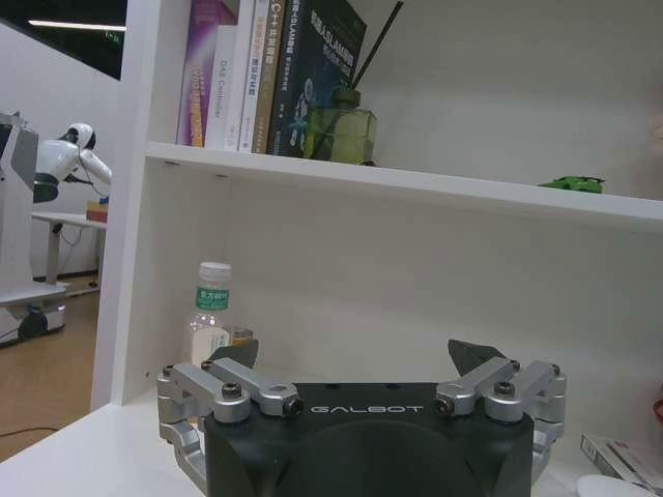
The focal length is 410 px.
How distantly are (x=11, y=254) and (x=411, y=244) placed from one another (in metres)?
2.59

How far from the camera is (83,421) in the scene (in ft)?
1.60

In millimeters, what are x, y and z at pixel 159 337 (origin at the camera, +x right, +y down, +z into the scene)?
(-252, 122, 590)

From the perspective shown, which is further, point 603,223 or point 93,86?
point 93,86

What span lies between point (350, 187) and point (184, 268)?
28.8 cm

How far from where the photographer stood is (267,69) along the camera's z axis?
20.27 inches

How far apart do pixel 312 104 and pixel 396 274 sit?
11.82 inches

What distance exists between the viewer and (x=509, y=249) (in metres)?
0.64

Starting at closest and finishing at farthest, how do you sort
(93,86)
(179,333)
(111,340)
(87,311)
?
(179,333)
(111,340)
(87,311)
(93,86)

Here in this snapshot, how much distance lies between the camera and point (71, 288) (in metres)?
3.72

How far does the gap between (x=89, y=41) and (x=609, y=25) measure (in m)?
7.73

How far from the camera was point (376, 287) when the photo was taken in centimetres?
68.7

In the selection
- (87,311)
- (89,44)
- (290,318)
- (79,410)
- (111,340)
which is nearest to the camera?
(290,318)

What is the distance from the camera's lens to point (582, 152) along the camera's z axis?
1.994 feet

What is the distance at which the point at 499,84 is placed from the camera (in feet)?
2.06

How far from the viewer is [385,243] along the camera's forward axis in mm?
678

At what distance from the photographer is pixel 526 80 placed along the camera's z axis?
0.62 meters

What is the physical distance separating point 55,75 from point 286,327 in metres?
4.28

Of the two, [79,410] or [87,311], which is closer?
[79,410]

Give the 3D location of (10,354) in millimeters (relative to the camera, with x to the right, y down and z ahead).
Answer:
(-1817, 575, 2282)

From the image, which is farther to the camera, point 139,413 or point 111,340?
point 111,340

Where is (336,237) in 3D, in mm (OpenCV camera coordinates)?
(7, -27, 696)

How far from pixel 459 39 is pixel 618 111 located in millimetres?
260
